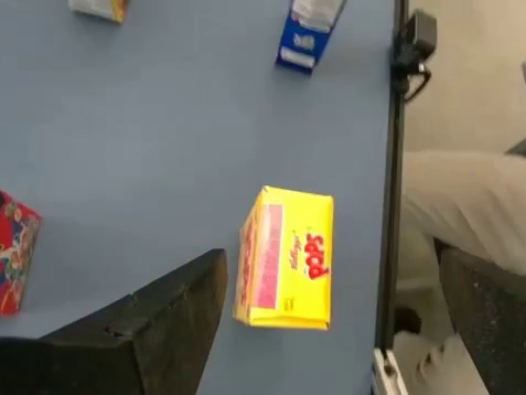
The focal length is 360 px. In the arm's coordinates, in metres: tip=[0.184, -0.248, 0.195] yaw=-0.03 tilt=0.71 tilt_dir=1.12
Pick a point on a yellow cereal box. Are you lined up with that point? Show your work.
Yellow cereal box: at (283, 283)
Spot straight below the gripper: (277, 280)
Error right in the image ≈ 0.003 m
Error up in the image ≈ -0.001 m
Image right, in the arm's axes = (cos(yaw), sin(yaw)) = (cos(-0.03), sin(-0.03)) = (1.000, -0.030)
Image up, in the arm's axes = (-sin(yaw), cos(yaw)) = (0.030, 1.000)
Move = error right × image right + error up × image up = 0.003 × (1.000, -0.030) + (-0.001) × (0.030, 1.000) = (0.003, -0.001) m
Goal = tip + move = (0.184, -0.248) + (0.003, -0.001) = (0.187, -0.249) m
Distance to move = √(0.003² + (-0.001)²) = 0.003 m
Lined up (within 0.02 m)? 0.003 < 0.02, so yes
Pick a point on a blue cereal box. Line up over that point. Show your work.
Blue cereal box: at (308, 29)
Spot straight below the gripper: (277, 280)
Error right in the image ≈ 0.041 m
Error up in the image ≈ 0.216 m
Image right, in the arm's axes = (cos(yaw), sin(yaw)) = (cos(-0.03), sin(-0.03)) = (1.000, -0.030)
Image up, in the arm's axes = (-sin(yaw), cos(yaw)) = (0.030, 1.000)
Move = error right × image right + error up × image up = 0.041 × (1.000, -0.030) + 0.216 × (0.030, 1.000) = (0.047, 0.215) m
Goal = tip + move = (0.184, -0.248) + (0.047, 0.215) = (0.231, -0.033) m
Distance to move = √(0.047² + 0.215²) = 0.220 m
Lined up before the move (within 0.02 m)? 0.220 ≥ 0.02, so no
